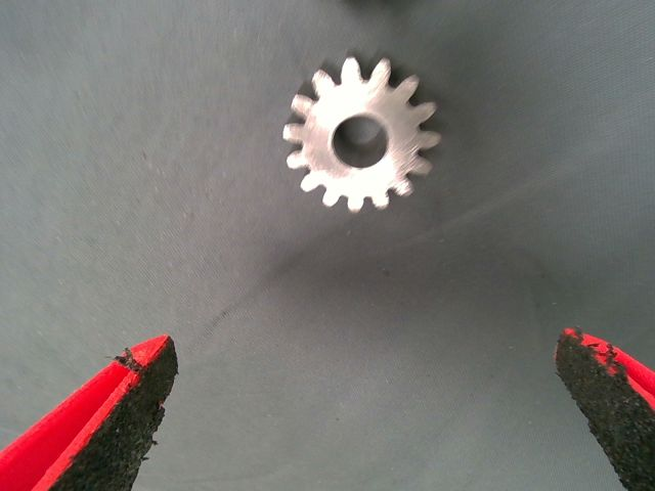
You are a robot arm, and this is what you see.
- What's the distance from my viewpoint to point (x=49, y=31)?
- 11.8 centimetres
- please estimate depth for the smaller gear at (x=358, y=134)
- 11.9 centimetres
- camera to point (x=286, y=64) distance pls
- 12.1 centimetres
- Camera-to-point (x=322, y=361) range?
- 18.5 centimetres
- Under 32 centimetres from the camera, point (x=261, y=419)?
- yes
- Give me the range from the camera to point (x=321, y=237).
- 15.2 centimetres
